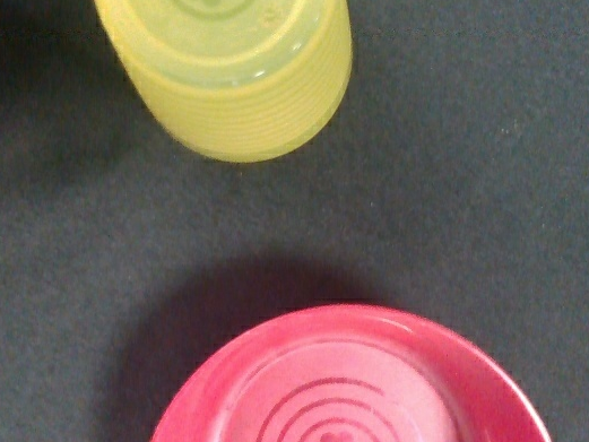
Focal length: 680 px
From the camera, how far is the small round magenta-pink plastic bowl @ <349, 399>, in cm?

The depth is 23.0 cm.

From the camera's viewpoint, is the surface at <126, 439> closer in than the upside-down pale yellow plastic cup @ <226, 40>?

no

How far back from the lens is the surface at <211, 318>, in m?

Estimated at 0.234 m.

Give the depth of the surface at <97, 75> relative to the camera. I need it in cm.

It's roughly 23.4 cm from the lens.

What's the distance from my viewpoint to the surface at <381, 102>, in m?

Close to 0.235 m.

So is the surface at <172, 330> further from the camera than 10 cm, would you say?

yes

